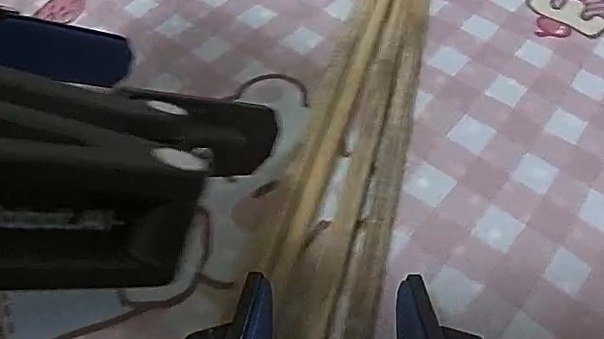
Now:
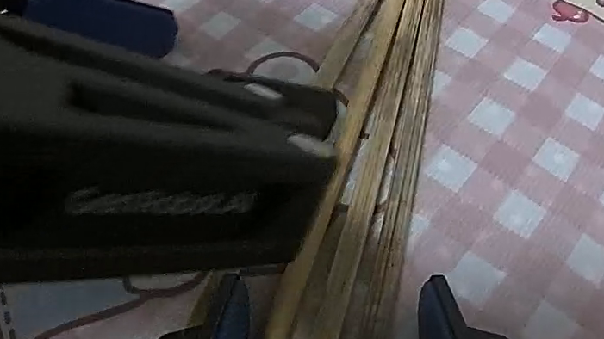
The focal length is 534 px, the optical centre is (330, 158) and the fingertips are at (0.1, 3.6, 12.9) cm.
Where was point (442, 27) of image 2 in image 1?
[424, 47]
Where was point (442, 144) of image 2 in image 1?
[422, 162]
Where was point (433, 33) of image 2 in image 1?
[415, 53]
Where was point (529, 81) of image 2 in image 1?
[510, 97]
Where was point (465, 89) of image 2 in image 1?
[446, 107]
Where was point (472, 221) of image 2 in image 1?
[450, 236]
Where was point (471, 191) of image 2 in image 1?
[450, 207]
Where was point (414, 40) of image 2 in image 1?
[395, 61]
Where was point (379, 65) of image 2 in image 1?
[361, 86]
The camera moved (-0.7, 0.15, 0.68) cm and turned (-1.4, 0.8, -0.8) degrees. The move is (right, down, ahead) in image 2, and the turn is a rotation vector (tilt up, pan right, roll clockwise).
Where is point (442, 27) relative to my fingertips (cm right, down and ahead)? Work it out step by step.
In image 1: (424, 47)
Lens distortion: small
With the camera's turn undone = (424, 47) rotated by (1.4, -0.8, 0.8) degrees = (418, 35)
Disparity in x = 418 − 442 = -24 px
Pixels from centre = 418 − 330 = 88 px
Depth = (focal length × move right − pixels from centre × move ahead) ÷ disparity = (534 × (-0.7) − 88 × 0.68) ÷ (-24) = (-373.8 − 59.84) ÷ (-24) = -433.64 ÷ (-24) = 18.1 cm
Right of the camera ≈ 3.9 cm
Down from the camera ≈ -4.6 cm
Offset = (right, down, depth) − fingertips = (3.9, -4.6, 18.1) − (0.1, 3.6, 12.9) = (3.8, -8.2, 5.2) cm
Between the fingers? no
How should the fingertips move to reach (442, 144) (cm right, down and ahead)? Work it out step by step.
In image 1: (422, 162)
Lens distortion: small
With the camera's turn undone = (422, 162) rotated by (1.4, -0.8, 0.8) degrees = (414, 150)
Disparity in x = 414 − 442 = -28 px
Pixels from centre = 414 − 330 = 84 px
Depth = (focal length × move right − pixels from centre × move ahead) ÷ disparity = (534 × (-0.7) − 84 × 0.68) ÷ (-28) = (-373.8 − 57.12) ÷ (-28) = -430.92 ÷ (-28) = 15.4 cm
Right of the camera = (x − centre x) × depth ÷ focal length = (442 − 330) × 15.4 ÷ 534 = 3.2 cm
Down from the camera = (y − centre y) × depth ÷ focal length = (144 − 158) × 15.4 ÷ 534 = -0.4 cm
Offset = (right, down, depth) − fingertips = (3.2, -0.4, 15.4) − (0.1, 3.6, 12.9) = (3.1, -4.0, 2.5) cm
Between the fingers? no
